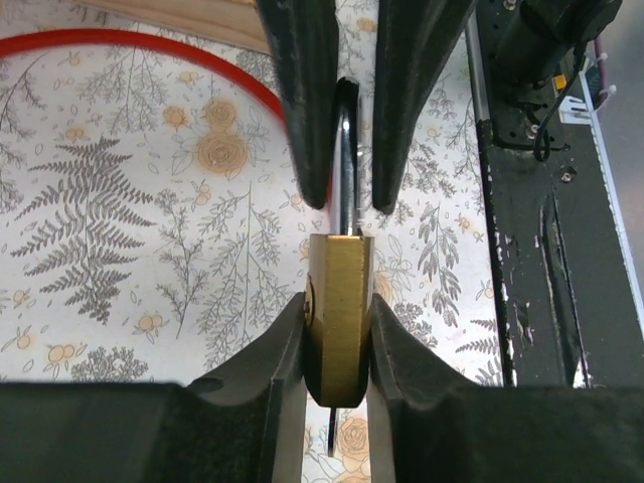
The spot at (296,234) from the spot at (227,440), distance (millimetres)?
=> 308 millimetres or so.
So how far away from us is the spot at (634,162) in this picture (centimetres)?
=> It's 41.5 centimetres away.
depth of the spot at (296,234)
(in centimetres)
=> That's 35.5 centimetres.
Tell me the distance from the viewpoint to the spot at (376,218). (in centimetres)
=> It's roughly 36.7 centimetres from the lens.
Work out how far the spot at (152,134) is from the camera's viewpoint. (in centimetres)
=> The spot at (152,134) sits about 37.8 centimetres away.
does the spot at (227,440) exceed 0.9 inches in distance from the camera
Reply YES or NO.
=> YES
